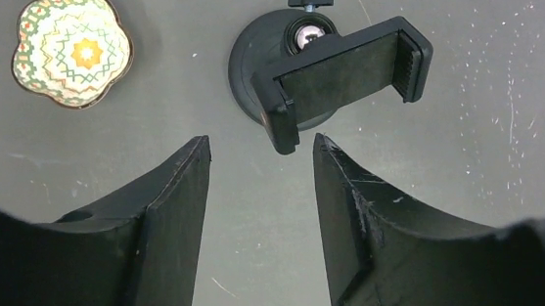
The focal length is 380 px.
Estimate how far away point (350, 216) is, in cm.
8.5
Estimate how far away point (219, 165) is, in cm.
35.2
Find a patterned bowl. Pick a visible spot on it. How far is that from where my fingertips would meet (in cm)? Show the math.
Where the fingertips would meet: pixel (259, 145), depth ≈ 14.9 cm
Patterned bowl: pixel (74, 47), depth ≈ 34.3 cm
Ahead = object depth − fingertip depth = 34.3 − 14.9 = 19.4 cm
Right of the fingertips ≈ -16.6 cm
Down from the fingertips ≈ -6.3 cm
Total distance = √(ahead² + right² + down²) = √(19.4² + (-16.6)² + (-6.3)²) = 26.3 cm
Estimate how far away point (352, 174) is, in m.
0.102
